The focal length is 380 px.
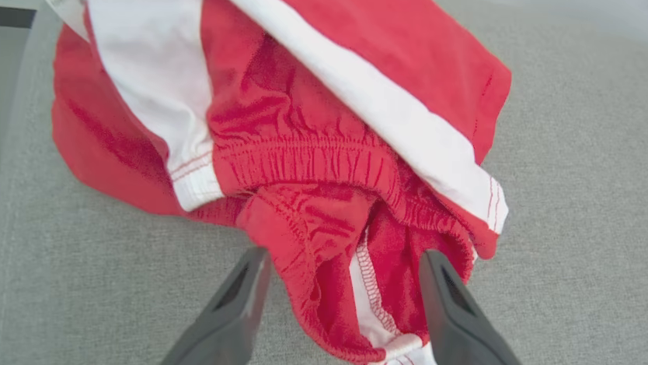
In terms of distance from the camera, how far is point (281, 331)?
17.7 centimetres

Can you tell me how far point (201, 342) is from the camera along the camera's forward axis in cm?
7.3

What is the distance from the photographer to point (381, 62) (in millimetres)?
120

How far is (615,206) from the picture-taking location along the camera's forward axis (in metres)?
0.236

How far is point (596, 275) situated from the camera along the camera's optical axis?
8.26 inches

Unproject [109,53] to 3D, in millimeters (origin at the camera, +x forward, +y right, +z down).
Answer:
(115, -60, -36)

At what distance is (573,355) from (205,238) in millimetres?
208

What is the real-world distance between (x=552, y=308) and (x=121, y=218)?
23.5cm

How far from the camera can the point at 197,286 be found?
0.609 feet

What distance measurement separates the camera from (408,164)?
0.411 ft

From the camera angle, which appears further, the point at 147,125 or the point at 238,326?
the point at 147,125

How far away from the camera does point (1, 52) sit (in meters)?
0.600

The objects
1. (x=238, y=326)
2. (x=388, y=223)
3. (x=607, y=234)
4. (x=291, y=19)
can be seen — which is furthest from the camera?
(x=607, y=234)

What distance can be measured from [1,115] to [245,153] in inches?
24.22

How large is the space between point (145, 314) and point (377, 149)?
0.140m

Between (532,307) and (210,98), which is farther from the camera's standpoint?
(532,307)

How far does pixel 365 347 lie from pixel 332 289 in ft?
0.079

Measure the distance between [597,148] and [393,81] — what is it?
0.716ft

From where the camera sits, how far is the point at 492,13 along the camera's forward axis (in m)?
0.311

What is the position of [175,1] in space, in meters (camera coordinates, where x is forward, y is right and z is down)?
(0.115, -0.041, -0.050)

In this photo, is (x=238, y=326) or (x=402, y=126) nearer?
(x=238, y=326)

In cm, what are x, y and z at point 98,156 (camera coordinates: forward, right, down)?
(16.5, -9.4, -1.0)

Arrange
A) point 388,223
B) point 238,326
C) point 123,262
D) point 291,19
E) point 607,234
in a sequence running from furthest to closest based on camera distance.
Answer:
1. point 607,234
2. point 123,262
3. point 388,223
4. point 291,19
5. point 238,326
